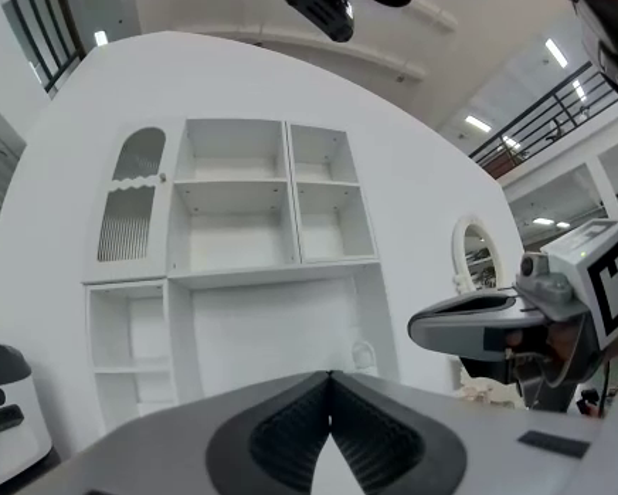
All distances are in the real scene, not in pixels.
(1) How far is the point at (265,74) located from the point at (284,348)?
Solution: 180.3 centimeters
(2) From where the camera stands, is the point at (284,348) or the point at (411,312) closer?
Solution: the point at (284,348)
(3) How far does the point at (206,229) lie from the point of view of this shot?
Solution: 88.3 centimeters
(4) Checking: how far is the point at (277,180) from my camera right now?
Solution: 75.5 centimeters
(5) Roughly how far is the point at (411,312) from the point at (206,229) in the actual scene?
Solution: 106.0 centimeters
(6) The point at (251,91) — depth?
Solution: 126.9 centimeters
(7) Straight-line distance, the point at (277,180) to the point at (251,91)?
Solution: 99.4 centimeters
(8) Give the depth of the point at (316,121) relative to the camera.
Solution: 130.1 centimeters
